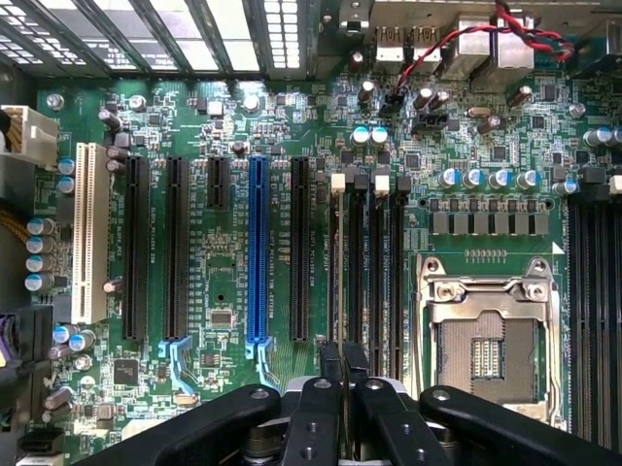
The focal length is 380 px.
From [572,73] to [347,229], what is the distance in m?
0.14

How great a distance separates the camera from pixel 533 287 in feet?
0.63

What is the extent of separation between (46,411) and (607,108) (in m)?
0.32

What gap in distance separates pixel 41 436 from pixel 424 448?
197 millimetres

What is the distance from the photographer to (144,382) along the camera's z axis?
0.19 m

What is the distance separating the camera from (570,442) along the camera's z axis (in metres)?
0.08

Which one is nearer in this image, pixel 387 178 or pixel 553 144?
pixel 387 178

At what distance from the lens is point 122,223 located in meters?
0.19

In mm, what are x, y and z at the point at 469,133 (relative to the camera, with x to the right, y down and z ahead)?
(84, -55, 200)

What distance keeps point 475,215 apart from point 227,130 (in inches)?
5.27

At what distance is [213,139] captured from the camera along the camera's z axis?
0.20 m

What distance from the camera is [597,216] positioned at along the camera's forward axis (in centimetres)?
19.4

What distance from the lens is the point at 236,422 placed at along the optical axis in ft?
0.30

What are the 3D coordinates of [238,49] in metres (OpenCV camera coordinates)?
(-0.032, -0.085, 0.171)

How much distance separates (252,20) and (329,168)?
0.254 feet

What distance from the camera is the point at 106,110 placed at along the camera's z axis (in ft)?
0.64

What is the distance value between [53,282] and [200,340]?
0.08 m

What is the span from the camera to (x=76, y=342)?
185mm

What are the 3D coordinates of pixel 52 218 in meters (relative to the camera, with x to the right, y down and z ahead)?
(-0.131, -0.009, 0.193)
